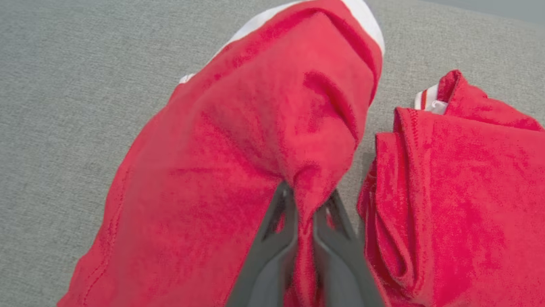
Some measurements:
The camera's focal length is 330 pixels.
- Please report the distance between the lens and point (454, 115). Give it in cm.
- ~20.2 centimeters.
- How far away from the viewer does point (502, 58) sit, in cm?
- ~27.6 centimeters.
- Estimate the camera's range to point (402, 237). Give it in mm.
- ~155 millimeters.
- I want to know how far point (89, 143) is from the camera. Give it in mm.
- ~225 millimeters.
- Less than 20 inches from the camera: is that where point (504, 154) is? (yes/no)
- Yes.
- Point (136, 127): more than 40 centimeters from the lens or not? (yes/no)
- No.
